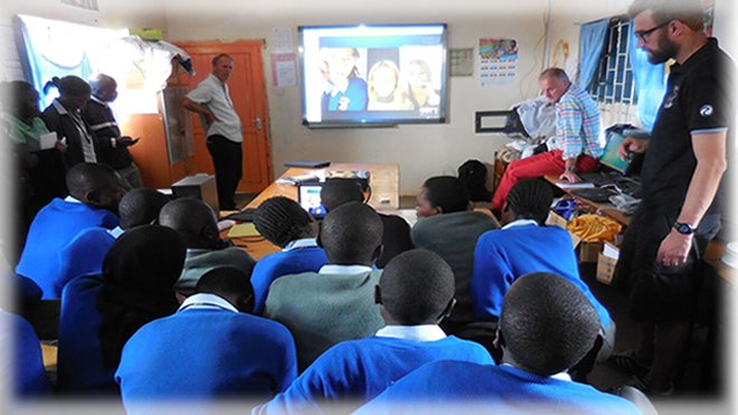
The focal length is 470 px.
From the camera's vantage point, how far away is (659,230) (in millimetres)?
1731

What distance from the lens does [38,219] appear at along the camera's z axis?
6.10 ft

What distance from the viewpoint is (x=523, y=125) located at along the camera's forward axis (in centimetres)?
455

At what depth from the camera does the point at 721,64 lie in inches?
59.6

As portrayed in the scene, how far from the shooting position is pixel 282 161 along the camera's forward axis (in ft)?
17.2

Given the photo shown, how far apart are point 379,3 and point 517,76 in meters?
1.59

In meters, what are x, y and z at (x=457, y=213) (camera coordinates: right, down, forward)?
(0.34, 0.02, 1.79)

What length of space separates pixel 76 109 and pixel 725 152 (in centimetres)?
338

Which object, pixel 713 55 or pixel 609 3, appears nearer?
pixel 713 55

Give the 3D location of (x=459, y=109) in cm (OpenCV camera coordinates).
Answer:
(95, -104, 501)

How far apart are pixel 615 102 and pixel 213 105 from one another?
3372 millimetres

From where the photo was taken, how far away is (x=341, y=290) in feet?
3.86

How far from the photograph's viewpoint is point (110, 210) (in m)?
1.97

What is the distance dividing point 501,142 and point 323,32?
219 cm

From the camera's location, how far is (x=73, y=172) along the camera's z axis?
190cm

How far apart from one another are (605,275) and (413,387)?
2.22 meters

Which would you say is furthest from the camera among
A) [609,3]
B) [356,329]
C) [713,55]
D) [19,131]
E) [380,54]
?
[380,54]

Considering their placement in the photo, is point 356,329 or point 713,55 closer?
point 356,329

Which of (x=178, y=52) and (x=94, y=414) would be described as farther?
(x=178, y=52)

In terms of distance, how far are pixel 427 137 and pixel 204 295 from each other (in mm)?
4229

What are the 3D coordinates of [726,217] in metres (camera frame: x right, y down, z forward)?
(1.37, 0.04, 1.82)

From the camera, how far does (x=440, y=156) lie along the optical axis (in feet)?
16.9

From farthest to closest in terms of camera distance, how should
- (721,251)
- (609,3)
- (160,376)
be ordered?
(609,3) → (721,251) → (160,376)
